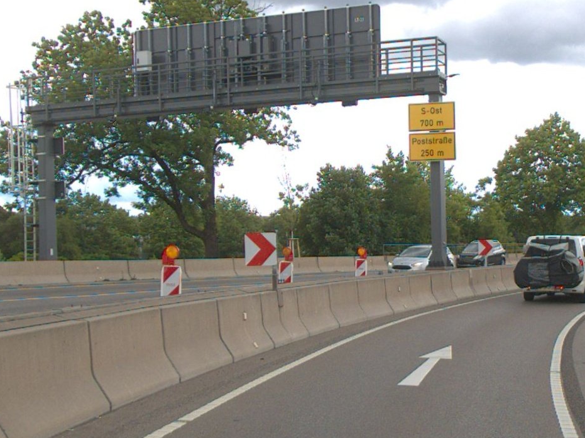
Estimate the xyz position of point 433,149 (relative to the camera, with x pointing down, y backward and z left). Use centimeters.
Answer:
(-196, -2967, -416)

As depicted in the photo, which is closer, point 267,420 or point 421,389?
point 267,420

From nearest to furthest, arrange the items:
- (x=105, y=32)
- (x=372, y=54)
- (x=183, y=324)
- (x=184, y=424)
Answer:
(x=184, y=424)
(x=183, y=324)
(x=372, y=54)
(x=105, y=32)

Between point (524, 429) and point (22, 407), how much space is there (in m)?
4.15

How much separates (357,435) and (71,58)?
46886 mm

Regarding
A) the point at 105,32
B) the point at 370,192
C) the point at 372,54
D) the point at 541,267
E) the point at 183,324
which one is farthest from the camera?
the point at 370,192

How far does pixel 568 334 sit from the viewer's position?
727 inches

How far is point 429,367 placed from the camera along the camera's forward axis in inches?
522

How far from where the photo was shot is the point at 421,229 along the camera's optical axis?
220 feet

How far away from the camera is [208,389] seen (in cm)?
1101

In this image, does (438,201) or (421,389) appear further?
(438,201)

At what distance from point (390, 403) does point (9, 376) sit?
3.99 meters

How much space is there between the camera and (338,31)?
32.7 m

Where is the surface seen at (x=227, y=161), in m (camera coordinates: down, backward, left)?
(-2.98, -55.90, 3.46)

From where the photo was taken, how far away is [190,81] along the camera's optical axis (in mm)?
34671

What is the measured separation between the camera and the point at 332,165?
6506 cm

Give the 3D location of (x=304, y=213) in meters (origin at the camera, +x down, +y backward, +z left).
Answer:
(-0.35, -68.57, -0.83)

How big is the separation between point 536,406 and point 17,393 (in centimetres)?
505

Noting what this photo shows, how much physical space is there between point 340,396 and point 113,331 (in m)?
2.42

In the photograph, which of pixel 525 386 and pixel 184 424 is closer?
pixel 184 424

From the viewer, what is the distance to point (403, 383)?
1173 centimetres

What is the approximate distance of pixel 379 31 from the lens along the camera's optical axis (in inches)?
1263

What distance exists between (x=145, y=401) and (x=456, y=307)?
16.4 m
